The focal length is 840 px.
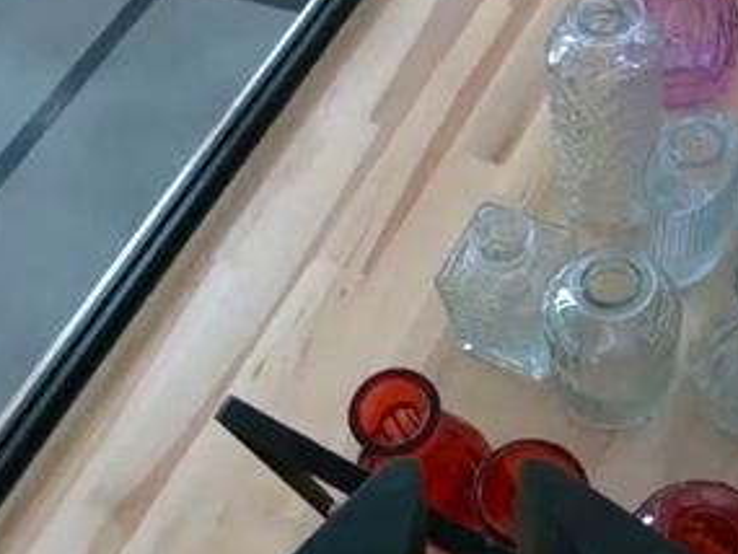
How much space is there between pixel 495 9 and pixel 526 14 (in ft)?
0.085

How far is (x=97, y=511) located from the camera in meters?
0.510

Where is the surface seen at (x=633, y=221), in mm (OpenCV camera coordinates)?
(137, -28, 432)

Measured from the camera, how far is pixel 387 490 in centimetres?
9.1

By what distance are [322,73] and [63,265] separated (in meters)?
1.335

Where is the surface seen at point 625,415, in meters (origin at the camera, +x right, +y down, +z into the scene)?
(0.126, 0.068, 0.401)

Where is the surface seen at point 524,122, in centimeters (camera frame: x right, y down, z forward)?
(10.9, -10.6, 59.0)

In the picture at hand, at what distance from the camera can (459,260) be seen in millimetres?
397

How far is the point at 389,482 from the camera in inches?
3.70

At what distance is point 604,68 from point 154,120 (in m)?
1.782

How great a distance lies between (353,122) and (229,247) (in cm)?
13.1

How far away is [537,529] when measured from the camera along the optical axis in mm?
88

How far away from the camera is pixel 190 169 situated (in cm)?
63.2

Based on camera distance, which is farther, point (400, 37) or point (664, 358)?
point (400, 37)

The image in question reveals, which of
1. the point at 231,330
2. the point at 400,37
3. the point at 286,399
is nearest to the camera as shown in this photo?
the point at 286,399

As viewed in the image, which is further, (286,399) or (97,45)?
(97,45)

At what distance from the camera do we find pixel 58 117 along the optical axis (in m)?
2.114

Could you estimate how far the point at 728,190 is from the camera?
394 millimetres

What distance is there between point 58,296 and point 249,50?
742 mm

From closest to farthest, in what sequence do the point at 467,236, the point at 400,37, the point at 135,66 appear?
the point at 467,236 → the point at 400,37 → the point at 135,66

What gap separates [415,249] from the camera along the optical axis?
555mm

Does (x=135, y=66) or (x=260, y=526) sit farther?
(x=135, y=66)
